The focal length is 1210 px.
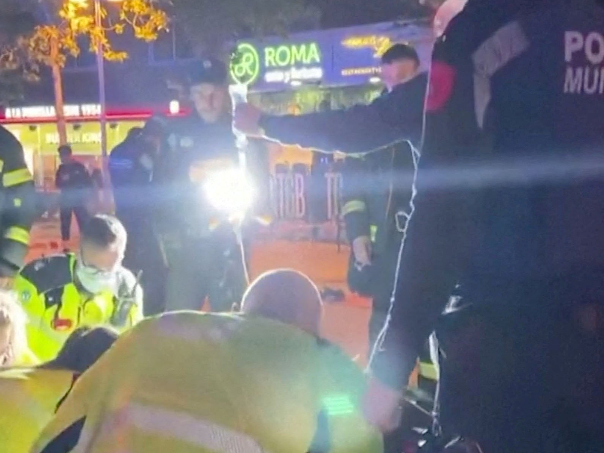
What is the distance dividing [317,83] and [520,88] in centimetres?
2078

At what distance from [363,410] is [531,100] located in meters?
0.65

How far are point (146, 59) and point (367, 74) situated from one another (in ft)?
49.4

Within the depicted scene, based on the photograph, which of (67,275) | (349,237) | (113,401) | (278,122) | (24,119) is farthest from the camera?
(24,119)

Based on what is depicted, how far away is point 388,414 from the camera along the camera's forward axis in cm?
224

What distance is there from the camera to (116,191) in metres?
6.78

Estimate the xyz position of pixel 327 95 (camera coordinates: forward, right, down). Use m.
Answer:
(23.12, 0.48, -2.47)

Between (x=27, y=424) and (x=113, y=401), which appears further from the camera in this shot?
(x=27, y=424)

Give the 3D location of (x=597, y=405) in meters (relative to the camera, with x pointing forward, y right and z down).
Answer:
(2.26, 0.55, 0.33)

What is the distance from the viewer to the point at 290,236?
2039 cm

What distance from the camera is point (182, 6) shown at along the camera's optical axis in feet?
79.5

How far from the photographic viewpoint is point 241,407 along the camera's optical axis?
1863 mm

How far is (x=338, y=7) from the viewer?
2859 centimetres

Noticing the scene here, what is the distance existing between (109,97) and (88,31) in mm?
11042

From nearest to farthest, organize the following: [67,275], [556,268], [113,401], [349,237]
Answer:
1. [113,401]
2. [556,268]
3. [67,275]
4. [349,237]

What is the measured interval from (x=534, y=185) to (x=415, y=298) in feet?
1.00

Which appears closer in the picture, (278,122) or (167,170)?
(278,122)

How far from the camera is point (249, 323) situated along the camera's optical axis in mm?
2023

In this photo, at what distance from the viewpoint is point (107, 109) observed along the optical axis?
3367 cm

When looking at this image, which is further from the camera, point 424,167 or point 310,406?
point 424,167

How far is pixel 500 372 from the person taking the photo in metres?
2.26

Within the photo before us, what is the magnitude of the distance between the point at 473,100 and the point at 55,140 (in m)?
32.7

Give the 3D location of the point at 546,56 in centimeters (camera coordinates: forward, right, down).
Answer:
(222, 44, -31)
